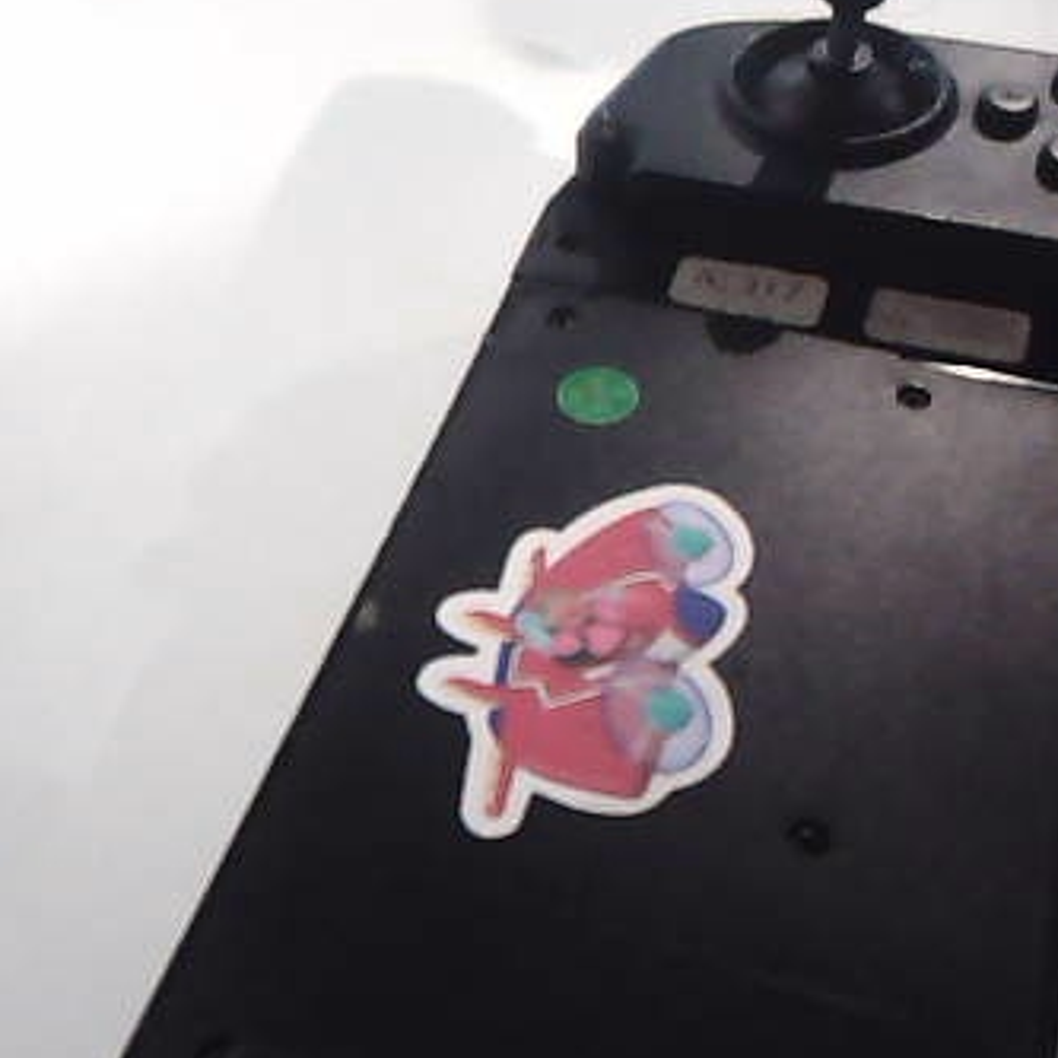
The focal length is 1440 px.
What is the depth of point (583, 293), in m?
0.194
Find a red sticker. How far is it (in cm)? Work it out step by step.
Position in the image: (592, 700)
Opposite edges: (457, 713), (746, 614)
Size in pixels = √((746 - 457)² + (713 - 614)²) = 305 px
Actual size ≈ 3.4 cm
Distance from the camera = focal length × actual size / size in pixels = 1440 × 3.4 / 305 = 16.1 cm
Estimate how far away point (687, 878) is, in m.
0.138
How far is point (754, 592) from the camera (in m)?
0.161
